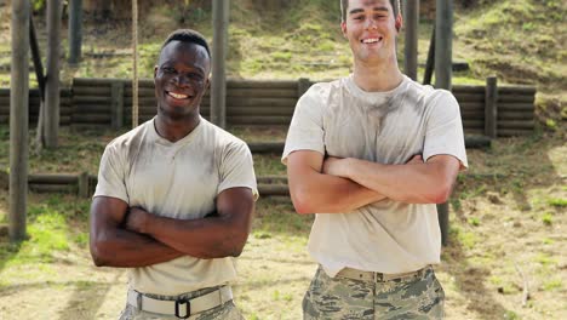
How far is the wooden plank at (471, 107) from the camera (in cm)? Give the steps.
Opposite edges: (459, 107), (484, 106)
Actual span ≈ 32.7 cm
Apparent span = √((484 - 459)² + (107 - 106)²) = 25 px
Focal length ≈ 840 px
Depth = focal length · actual span / apparent span = 840 · 32.7 / 25 = 1098.7 cm
